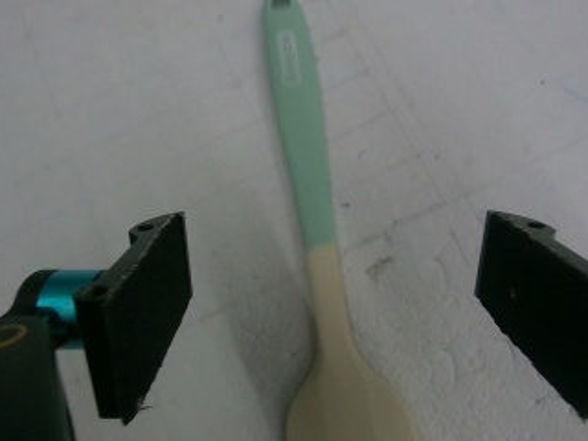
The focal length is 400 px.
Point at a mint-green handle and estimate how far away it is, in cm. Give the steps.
Position in the image: (296, 94)
Edges: (278, 126), (321, 120)
Size in the image = √((321 − 278)² + (126 − 120)²) = 43 px
Actual size ≈ 1.7 cm
Distance = focal length × actual size ÷ size in the image = 400 × 1.7 ÷ 43 = 15.8 cm
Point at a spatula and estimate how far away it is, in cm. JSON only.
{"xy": [348, 408], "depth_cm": 12.9}
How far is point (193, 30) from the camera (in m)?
0.163
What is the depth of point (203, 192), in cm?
14.8
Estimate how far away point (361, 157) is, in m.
0.147
